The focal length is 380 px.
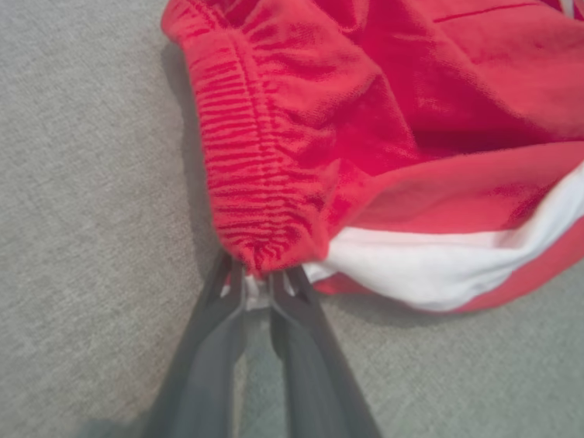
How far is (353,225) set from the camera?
117 mm

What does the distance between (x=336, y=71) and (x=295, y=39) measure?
14mm

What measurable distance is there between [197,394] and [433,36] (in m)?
0.122

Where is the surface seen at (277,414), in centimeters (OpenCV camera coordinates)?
(-0.4, 5.5, 10.6)

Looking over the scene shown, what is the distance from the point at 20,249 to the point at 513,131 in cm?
16.3

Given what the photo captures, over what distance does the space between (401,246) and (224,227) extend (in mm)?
53

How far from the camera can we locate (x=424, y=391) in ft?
0.426

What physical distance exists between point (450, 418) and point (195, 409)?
0.106 metres

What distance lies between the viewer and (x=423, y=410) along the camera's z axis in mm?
126

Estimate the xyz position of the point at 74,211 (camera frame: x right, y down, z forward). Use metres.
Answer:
(-0.067, -0.002, 0.112)

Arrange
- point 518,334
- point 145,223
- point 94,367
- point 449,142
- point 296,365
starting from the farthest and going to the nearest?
point 518,334
point 449,142
point 145,223
point 94,367
point 296,365

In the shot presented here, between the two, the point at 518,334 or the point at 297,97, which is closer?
the point at 297,97

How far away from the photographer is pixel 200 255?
11.9 cm

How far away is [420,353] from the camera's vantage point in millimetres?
135

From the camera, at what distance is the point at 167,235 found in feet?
0.389

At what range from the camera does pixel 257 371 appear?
0.109 m

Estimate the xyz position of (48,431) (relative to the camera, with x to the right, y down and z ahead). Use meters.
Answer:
(-0.057, 0.050, 0.084)

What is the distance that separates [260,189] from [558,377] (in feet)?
0.503

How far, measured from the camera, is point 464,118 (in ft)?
0.436

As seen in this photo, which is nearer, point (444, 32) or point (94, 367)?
point (94, 367)

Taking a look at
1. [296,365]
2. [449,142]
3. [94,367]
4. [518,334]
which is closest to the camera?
[296,365]

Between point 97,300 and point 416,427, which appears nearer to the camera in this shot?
point 97,300

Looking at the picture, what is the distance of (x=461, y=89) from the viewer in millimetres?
128
